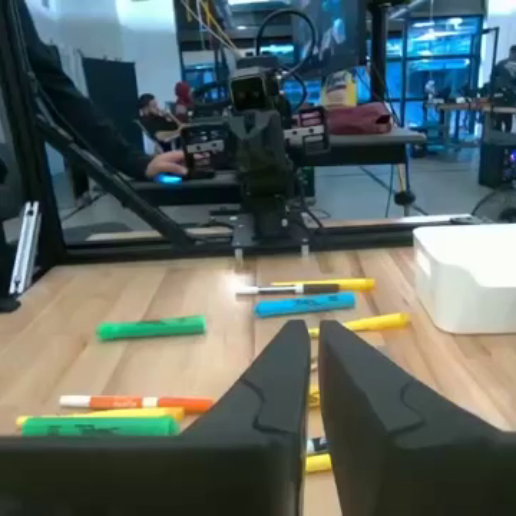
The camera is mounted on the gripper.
1. On which side of the white bin at [482, 294] do the gripper's jaws appear in the photo, left or right?
Left
2. In this frame, does nudging the gripper right put more distance between it and the yellow marker at [390, 321]? Return a boolean.
False
